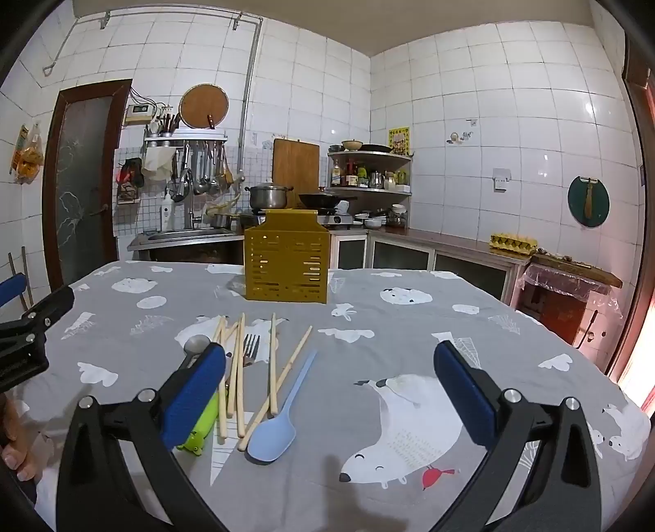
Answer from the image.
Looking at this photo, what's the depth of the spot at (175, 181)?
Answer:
139.3 cm
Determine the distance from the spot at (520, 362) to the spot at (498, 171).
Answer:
176.4 cm
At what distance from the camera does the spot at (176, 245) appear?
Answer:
104.9 cm
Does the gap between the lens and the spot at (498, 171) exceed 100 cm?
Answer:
yes
